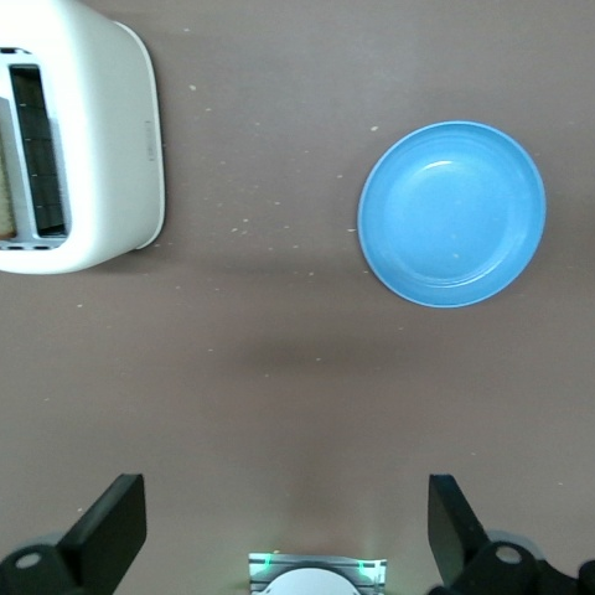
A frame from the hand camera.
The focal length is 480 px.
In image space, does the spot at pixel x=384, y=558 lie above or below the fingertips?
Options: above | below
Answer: below
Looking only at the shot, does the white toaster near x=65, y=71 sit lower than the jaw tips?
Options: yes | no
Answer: no
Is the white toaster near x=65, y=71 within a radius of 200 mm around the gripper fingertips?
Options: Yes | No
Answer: No
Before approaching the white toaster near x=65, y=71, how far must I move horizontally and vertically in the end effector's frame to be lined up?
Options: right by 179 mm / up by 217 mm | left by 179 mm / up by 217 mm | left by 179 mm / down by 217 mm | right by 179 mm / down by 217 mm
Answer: left by 179 mm / up by 217 mm
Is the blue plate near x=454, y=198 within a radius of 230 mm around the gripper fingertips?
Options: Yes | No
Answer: No
